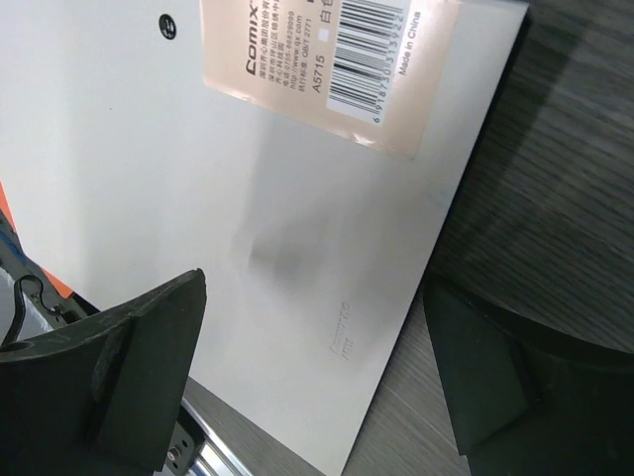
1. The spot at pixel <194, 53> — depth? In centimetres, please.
13.2 centimetres
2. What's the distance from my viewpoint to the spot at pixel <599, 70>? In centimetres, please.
10.6 centimetres
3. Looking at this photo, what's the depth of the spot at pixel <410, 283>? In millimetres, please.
131 millimetres
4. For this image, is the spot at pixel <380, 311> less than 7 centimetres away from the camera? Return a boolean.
False
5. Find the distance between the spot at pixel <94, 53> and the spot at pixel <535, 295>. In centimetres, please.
19.9 centimetres
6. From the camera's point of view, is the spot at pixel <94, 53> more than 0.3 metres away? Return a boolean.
False
